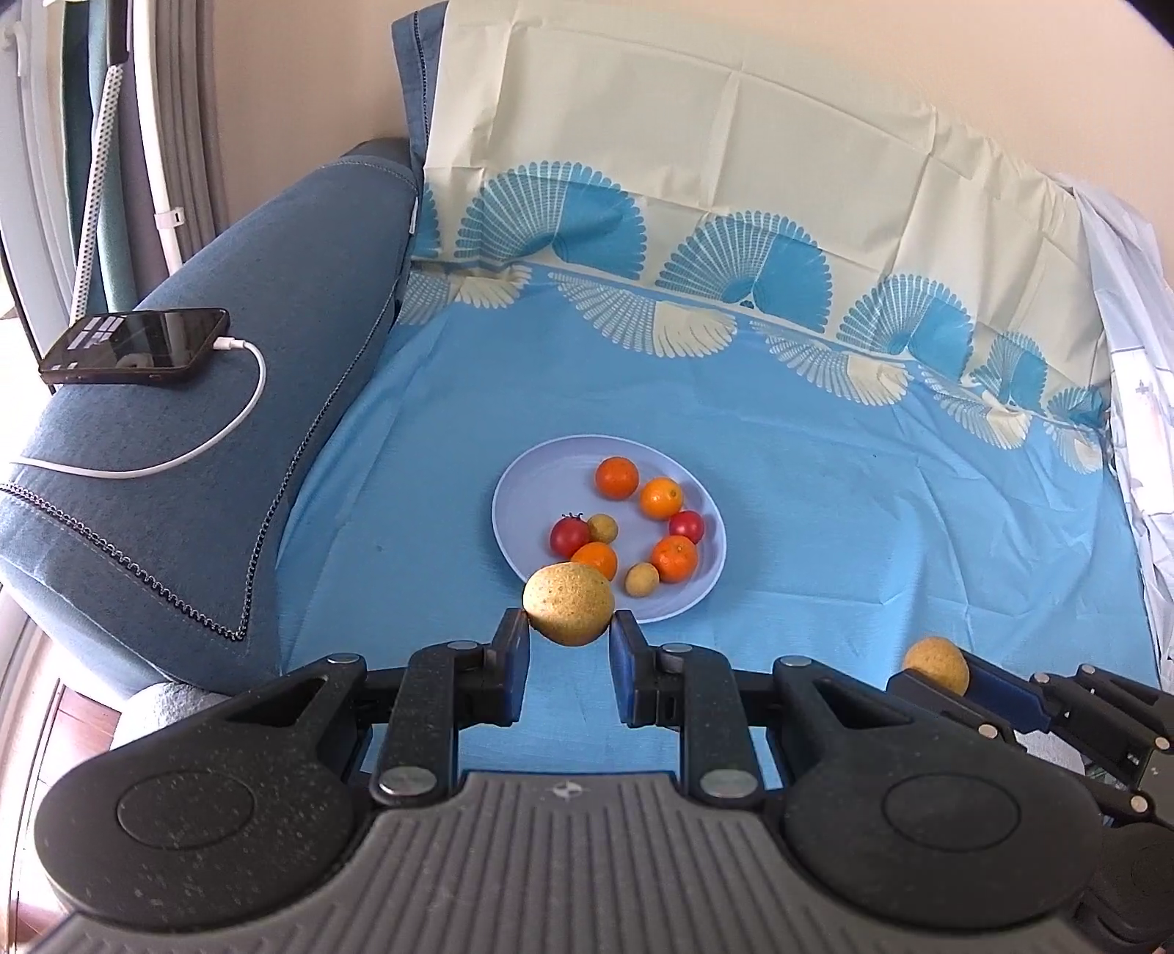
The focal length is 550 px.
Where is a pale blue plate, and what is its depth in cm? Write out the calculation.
Location: (548, 481)
Edge pixels: (498, 481), (723, 563)
Size in the image = sqrt((723 - 498)^2 + (563 - 481)^2) = 239 px
Actual size: about 19.9 cm
Distance = focal length * actual size / size in the image = 550 * 19.9 / 239 = 45.8 cm
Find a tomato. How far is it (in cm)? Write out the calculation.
Location: (569, 534)
Edge pixels: (551, 550), (585, 521)
Size in the image = sqrt((585 - 551)^2 + (550 - 521)^2) = 45 px
Actual size: about 3.5 cm
Distance = focal length * actual size / size in the image = 550 * 3.5 / 45 = 42.8 cm
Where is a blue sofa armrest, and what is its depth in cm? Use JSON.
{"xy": [152, 574], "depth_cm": 23.4}
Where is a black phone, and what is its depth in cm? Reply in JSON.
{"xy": [119, 346], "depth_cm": 27.6}
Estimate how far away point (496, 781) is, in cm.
6.1
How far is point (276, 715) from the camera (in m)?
0.076
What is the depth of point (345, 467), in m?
0.454
